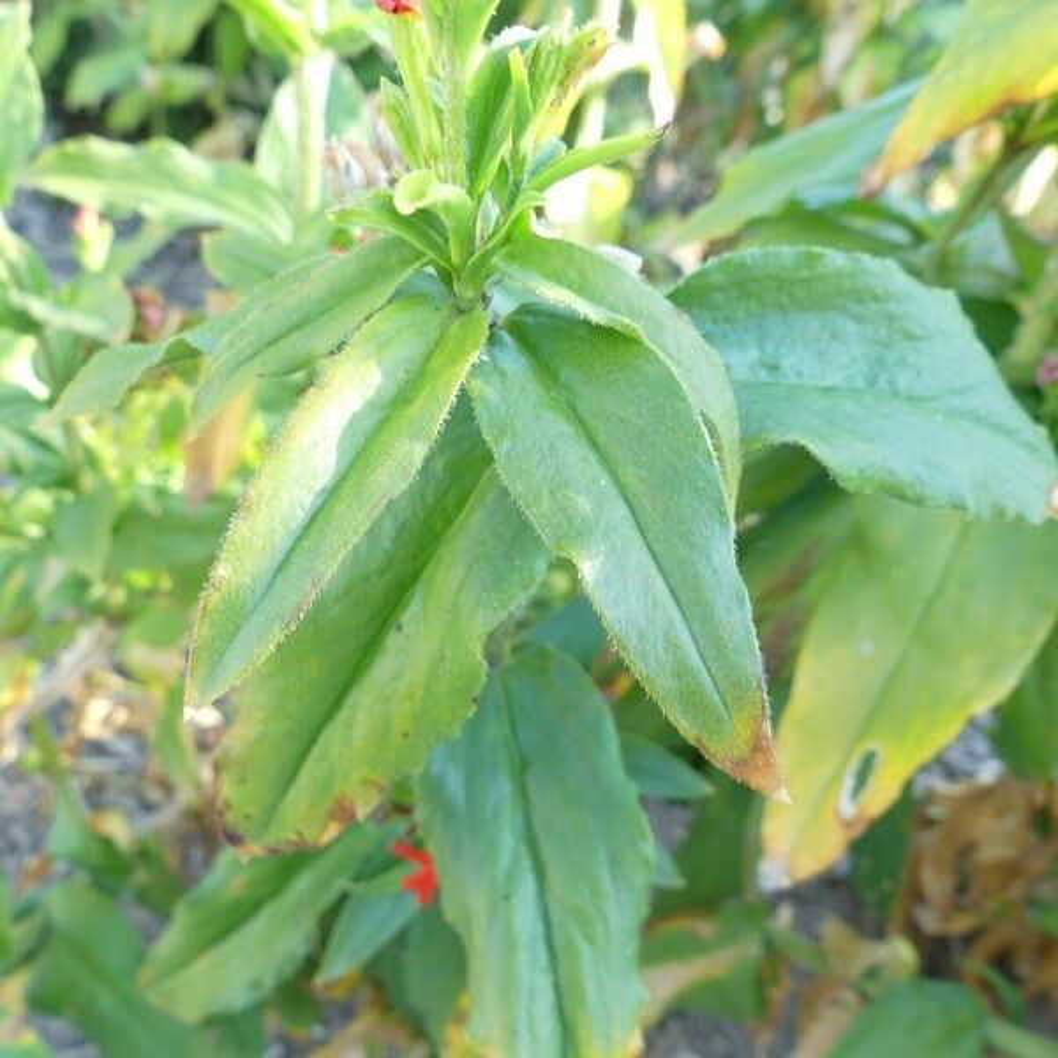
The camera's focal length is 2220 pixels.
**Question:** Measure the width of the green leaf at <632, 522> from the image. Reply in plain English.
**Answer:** About 2.9 centimetres, judging by the image.

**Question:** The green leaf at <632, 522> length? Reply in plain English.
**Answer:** I'd say 8.8 centimetres.

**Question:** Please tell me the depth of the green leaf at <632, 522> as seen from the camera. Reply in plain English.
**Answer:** The depth is 36.2 centimetres.

